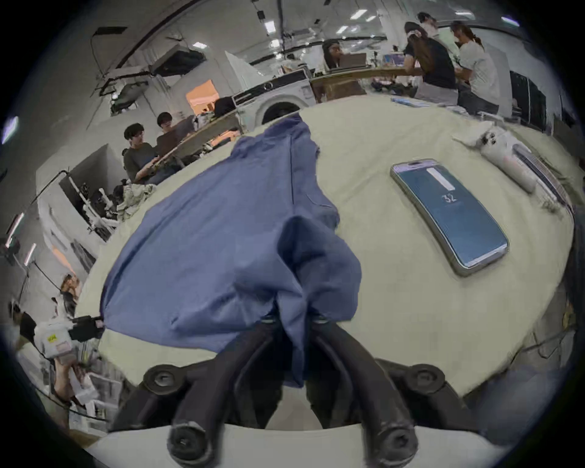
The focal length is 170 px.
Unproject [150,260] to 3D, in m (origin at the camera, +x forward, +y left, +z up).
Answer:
(0.233, 0.248, -0.046)

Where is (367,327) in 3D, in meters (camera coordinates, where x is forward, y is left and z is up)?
(0.096, -0.049, -0.061)

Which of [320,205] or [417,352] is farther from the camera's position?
[320,205]

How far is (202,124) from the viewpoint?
1199 millimetres

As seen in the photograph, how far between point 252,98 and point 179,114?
18.860 ft

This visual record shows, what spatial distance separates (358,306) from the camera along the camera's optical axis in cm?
10.6

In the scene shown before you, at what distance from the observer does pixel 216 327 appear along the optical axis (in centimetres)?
11.4

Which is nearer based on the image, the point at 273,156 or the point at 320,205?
the point at 320,205

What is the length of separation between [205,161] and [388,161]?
0.792m

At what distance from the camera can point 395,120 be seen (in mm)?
305

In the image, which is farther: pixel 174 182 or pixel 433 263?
pixel 174 182

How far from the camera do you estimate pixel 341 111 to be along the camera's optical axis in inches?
19.77

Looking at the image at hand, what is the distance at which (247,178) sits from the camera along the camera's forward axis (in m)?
0.298

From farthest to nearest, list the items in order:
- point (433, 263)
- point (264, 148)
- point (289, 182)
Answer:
point (264, 148)
point (289, 182)
point (433, 263)

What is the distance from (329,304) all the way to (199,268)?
0.499 feet

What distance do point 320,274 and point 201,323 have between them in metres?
0.100

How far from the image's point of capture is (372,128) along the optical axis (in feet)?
0.982

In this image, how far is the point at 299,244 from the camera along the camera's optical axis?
121 millimetres

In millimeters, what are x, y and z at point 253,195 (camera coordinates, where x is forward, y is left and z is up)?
(248, 58, 57)

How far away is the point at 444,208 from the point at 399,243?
6.1 centimetres

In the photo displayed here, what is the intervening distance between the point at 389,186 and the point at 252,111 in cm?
134.9

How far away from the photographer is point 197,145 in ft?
4.365

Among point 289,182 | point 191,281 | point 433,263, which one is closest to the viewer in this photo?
point 433,263
